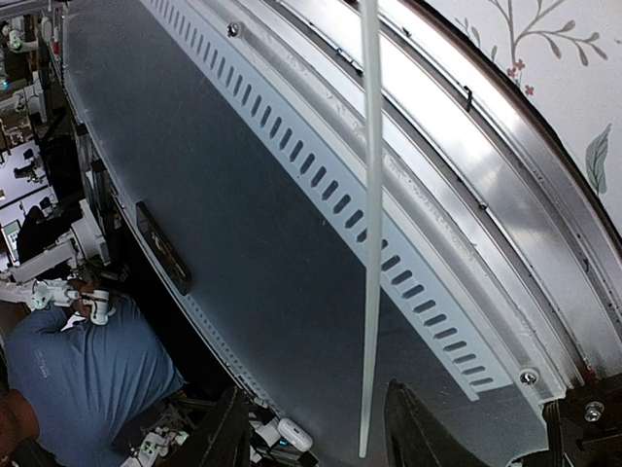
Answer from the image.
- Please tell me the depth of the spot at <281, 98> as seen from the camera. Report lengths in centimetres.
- 19.0 cm
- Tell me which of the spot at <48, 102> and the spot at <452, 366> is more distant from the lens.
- The spot at <48, 102>
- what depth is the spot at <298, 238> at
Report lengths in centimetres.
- 23.6 cm
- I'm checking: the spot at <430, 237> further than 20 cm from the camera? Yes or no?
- No
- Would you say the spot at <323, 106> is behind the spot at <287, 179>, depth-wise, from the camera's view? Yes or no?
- No
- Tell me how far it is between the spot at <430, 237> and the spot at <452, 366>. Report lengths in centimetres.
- 9.1 cm
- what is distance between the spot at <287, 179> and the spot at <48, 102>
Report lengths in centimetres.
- 124.0 cm
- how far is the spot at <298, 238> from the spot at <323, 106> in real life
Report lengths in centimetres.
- 9.8 cm
